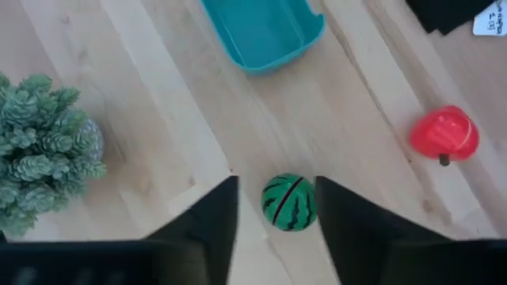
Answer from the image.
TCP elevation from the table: 19.3 centimetres
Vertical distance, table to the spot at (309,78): 0.0 centimetres
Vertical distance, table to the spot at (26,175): 11.3 centimetres
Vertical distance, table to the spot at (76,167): 7.4 centimetres
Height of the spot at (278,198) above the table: 5.3 centimetres
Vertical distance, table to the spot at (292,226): 5.0 centimetres
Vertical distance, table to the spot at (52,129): 9.0 centimetres
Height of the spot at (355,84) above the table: 0.0 centimetres
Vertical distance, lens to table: 30.3 centimetres
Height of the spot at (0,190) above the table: 11.9 centimetres
